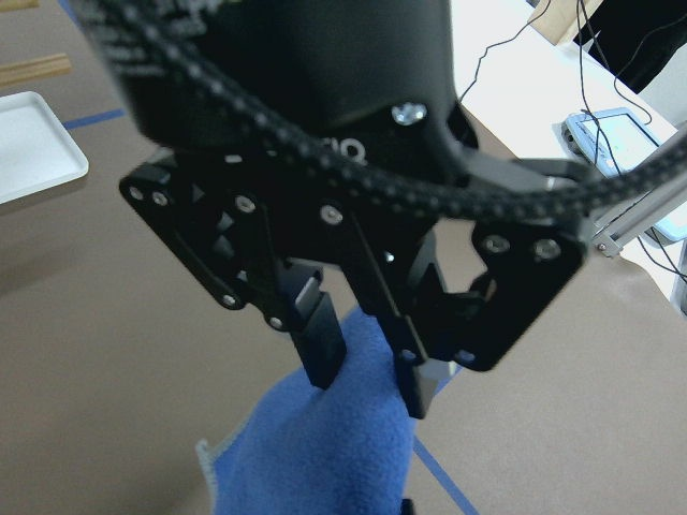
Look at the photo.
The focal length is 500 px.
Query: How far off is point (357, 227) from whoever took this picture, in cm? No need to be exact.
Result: 11 centimetres.
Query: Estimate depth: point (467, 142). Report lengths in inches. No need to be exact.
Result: 4 inches.
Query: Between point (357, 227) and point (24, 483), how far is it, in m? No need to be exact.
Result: 0.32 metres.
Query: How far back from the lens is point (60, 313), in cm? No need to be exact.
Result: 38 centimetres.
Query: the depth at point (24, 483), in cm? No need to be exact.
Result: 31 centimetres.
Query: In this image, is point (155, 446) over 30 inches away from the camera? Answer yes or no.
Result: No.
